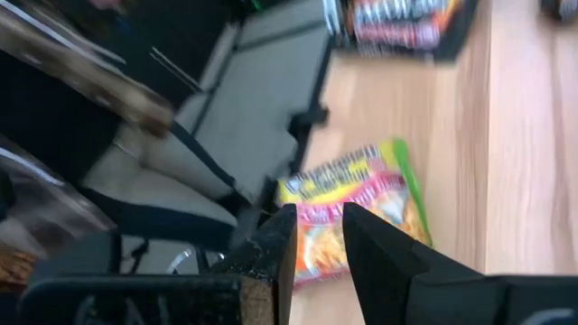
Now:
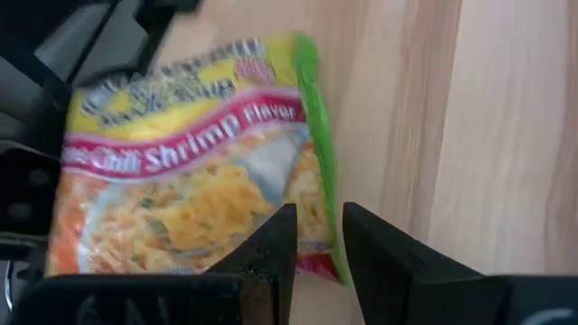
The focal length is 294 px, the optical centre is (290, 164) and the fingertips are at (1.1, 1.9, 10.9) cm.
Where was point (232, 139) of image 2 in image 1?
[373, 200]
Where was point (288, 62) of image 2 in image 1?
[392, 156]
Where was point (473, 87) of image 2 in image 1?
[502, 152]
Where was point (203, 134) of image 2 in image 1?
[359, 199]
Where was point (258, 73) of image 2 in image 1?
[379, 165]
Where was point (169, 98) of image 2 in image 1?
[336, 182]
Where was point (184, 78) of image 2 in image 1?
[341, 171]
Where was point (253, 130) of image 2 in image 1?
[382, 194]
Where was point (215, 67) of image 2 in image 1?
[356, 164]
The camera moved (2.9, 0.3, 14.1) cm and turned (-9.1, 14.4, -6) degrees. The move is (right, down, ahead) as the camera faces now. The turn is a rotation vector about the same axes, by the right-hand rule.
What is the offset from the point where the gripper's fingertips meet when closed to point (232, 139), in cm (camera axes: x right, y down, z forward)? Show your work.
Same point in image 1: (373, 200)
Lens distortion: small
With the camera's turn undone = (373, 200) rotated by (9.1, -14.4, 6) degrees = (295, 157)
Shift in x = 295 - 232 = 63 px
Pixels from centre = 295 - 290 = 5 px
Depth = (focal length * move right - pixels from centre * move ahead) / shift = (294 * 2.9 - 5 * 14.1) / 63 = (852.6 - 70.5) / 63 = 782.1 / 63 = 12.4 cm
Right of the camera = (x - centre x) * depth / focal length = (232 - 290) * 12.4 / 294 = -2.4 cm
Down from the camera = (y - centre y) * depth / focal length = (139 - 164) * 12.4 / 294 = -1.1 cm
From the fingertips = (right, down, depth) - fingertips = (-2.4, -1.1, 12.4) - (1.1, 1.9, 10.9) = (-3.5, -3.0, 1.5) cm
Between the fingers? no
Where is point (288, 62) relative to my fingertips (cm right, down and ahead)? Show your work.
Same point in image 1: (392, 156)
Lens distortion: small
With the camera's turn undone = (392, 156) rotated by (9.1, -14.4, 6) degrees = (318, 117)
Shift in y = 117 - 62 = 55 px
Pixels from centre = 117 - 164 = -47 px
Depth = (focal length * move down - pixels from centre * move ahead) / shift = (294 * 0.3 - (-47) * 14.1) / 55 = (88.2 - (-662.7)) / 55 = 750.9 / 55 = 13.7 cm
Right of the camera = (x - centre x) * depth / focal length = (288 - 290) * 13.7 / 294 = -0.1 cm
Down from the camera = (y - centre y) * depth / focal length = (62 - 164) * 13.7 / 294 = -4.8 cm
From the fingertips = (right, down, depth) - fingertips = (-0.1, -4.8, 13.7) - (1.1, 1.9, 10.9) = (-1.2, -6.7, 2.8) cm
Between the fingers? no
